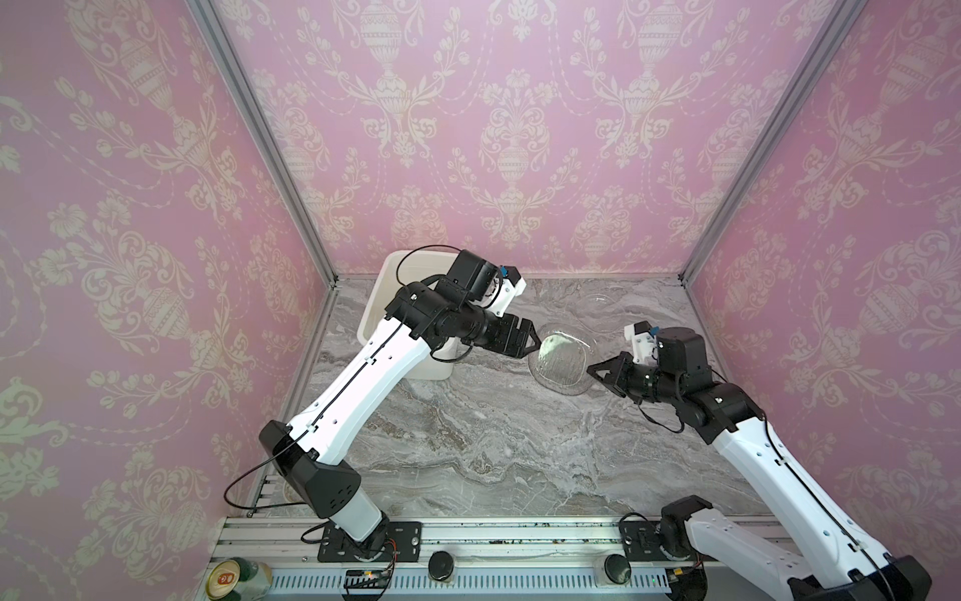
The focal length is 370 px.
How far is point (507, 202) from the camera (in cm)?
105.8
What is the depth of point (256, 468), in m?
0.40
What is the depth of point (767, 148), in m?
0.90
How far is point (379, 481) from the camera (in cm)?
83.6
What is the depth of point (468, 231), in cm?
112.5
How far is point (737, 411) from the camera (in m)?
0.51
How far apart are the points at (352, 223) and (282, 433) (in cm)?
82.2
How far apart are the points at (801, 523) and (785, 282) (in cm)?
63.9
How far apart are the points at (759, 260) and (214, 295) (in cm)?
127.8
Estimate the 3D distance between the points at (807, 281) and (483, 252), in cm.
82.3
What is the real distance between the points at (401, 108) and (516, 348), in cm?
64.2
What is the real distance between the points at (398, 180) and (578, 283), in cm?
63.9
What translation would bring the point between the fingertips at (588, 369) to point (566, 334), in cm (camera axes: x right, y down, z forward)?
-4.1, -6.9, 2.3
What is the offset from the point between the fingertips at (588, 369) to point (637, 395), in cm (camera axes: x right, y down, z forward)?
6.1, 3.2, -9.7
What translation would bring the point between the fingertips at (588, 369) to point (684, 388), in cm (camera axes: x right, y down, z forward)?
9.2, -0.1, -19.5
